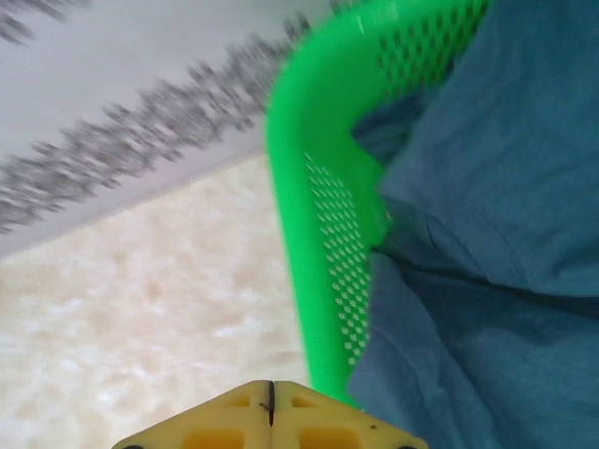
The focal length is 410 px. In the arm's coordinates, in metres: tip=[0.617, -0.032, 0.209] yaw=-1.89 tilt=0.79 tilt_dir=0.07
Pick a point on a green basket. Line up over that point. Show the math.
Green basket: pixel (383, 48)
Going straight down, the gripper lands at: (340, 385)
Gap right in the picture ≈ 0.028 m
Gap up in the picture ≈ 0.170 m
Picture right, in the arm's axes = (cos(yaw), sin(yaw)) = (cos(-1.89), sin(-1.89)) = (-0.314, -0.949)
Picture up, in the arm's axes = (-sin(yaw), cos(yaw)) = (0.949, -0.314)
Move = gap right × picture right + gap up × picture up = 0.028 × (-0.314, -0.949) + 0.170 × (0.949, -0.314) = (0.153, -0.080) m
Goal = tip + move = (0.617, -0.032) + (0.153, -0.080) = (0.770, -0.112) m
Distance to move = √(0.153² + (-0.080)²) = 0.173 m
Lined up already (within 0.02 m)? 0.173 ≥ 0.02, so no
